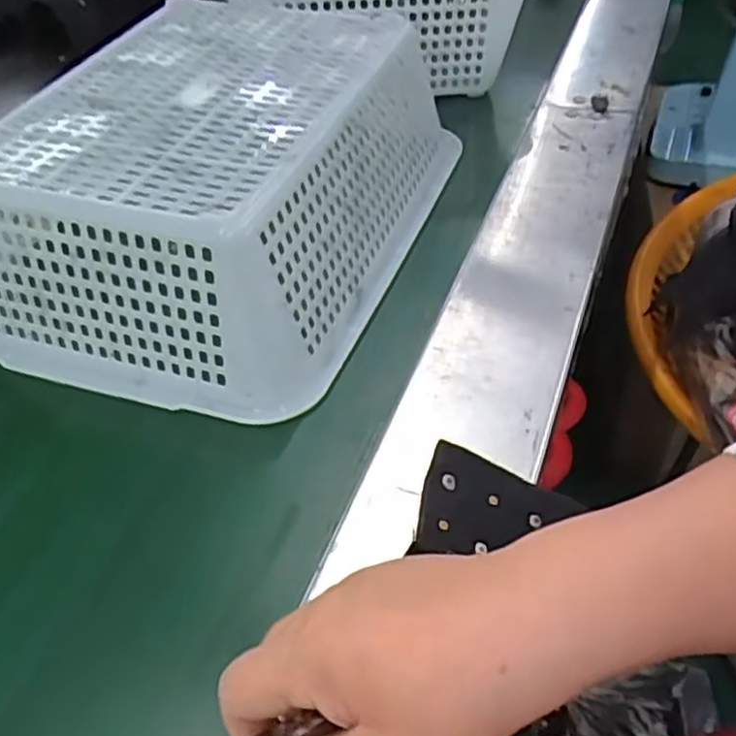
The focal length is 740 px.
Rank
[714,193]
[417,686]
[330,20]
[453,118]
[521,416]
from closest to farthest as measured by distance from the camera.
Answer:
[417,686] → [521,416] → [330,20] → [453,118] → [714,193]

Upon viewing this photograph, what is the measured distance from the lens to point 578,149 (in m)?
0.62

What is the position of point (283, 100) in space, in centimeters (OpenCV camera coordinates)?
(-5.7, -18.0, 52.6)

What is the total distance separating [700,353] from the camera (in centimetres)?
60.5

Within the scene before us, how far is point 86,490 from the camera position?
0.44 m

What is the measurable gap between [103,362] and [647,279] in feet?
1.88

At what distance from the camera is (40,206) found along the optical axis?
1.495ft

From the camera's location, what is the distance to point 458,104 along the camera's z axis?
74.1 centimetres

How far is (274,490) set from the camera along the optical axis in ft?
1.39

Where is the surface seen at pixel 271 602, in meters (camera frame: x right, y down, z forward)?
(-0.050, 0.122, 0.379)

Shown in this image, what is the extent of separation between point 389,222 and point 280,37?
0.17 meters

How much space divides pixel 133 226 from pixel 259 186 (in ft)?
0.25

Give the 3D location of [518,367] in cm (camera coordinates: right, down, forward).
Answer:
(8.9, 0.0, 43.8)

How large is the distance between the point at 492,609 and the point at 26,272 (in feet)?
1.25

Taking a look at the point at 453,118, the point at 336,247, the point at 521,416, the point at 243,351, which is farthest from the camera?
the point at 453,118

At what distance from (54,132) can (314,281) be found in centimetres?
20.0

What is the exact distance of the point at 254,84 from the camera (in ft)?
1.79

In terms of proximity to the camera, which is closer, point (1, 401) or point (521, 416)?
point (521, 416)

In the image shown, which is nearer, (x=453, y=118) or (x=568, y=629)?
(x=568, y=629)

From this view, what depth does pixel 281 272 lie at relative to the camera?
17.85 inches

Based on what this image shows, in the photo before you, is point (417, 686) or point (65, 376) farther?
point (65, 376)

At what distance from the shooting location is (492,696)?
0.23 m

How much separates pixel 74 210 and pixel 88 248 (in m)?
0.02
